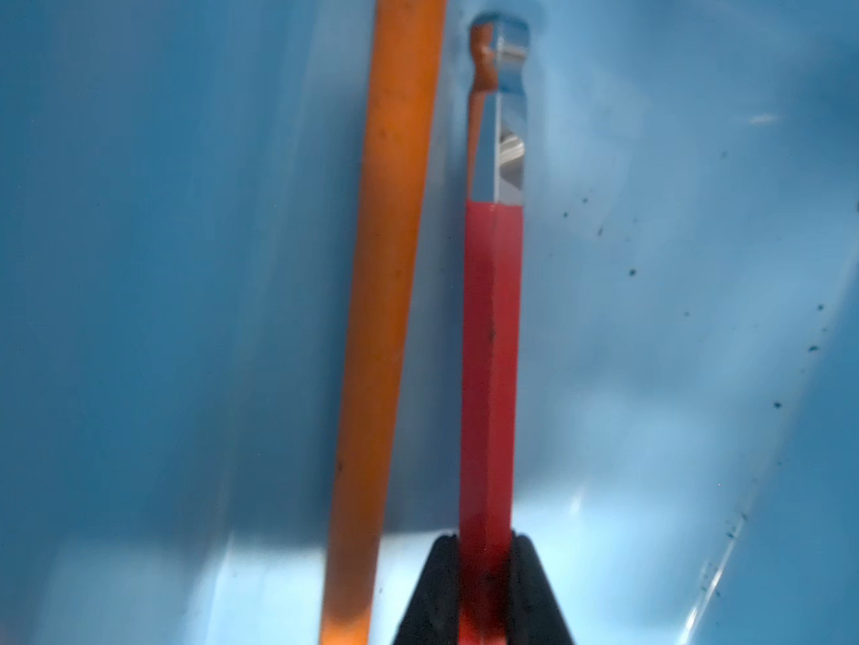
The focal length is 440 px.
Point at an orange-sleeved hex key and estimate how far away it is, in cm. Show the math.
Position in the image: (409, 25)
Opposite edges: (348, 331), (405, 336)
Apparent size = √((405 - 348)² + (336 - 331)²) = 57 px
Physical size ≈ 1.0 cm
Depth = focal length · physical size / apparent size = 440 · 1.0 / 57 = 7.7 cm
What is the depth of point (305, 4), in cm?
7.0
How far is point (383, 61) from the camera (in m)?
0.071
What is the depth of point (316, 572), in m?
0.098
